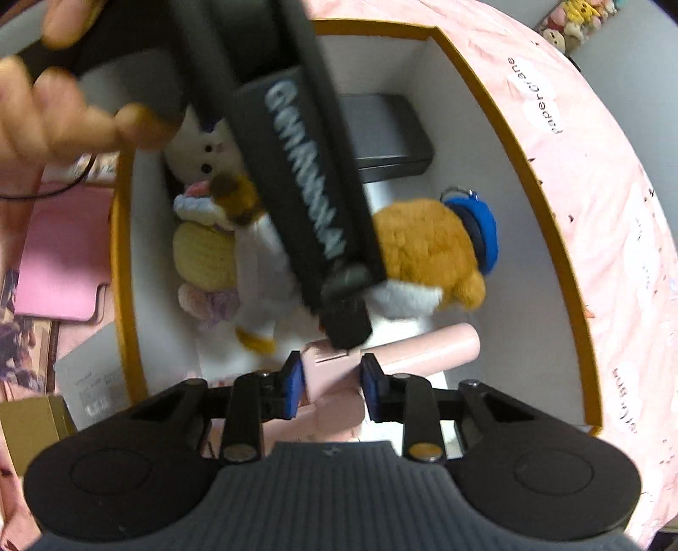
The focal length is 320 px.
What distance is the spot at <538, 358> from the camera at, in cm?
15.1 centimetres
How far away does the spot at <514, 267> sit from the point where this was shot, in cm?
16.3 centimetres
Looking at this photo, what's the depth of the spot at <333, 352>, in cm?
12.8 centimetres
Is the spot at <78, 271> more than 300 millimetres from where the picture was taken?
no
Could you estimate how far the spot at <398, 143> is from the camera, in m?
0.221 metres
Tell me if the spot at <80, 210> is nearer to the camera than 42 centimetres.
yes
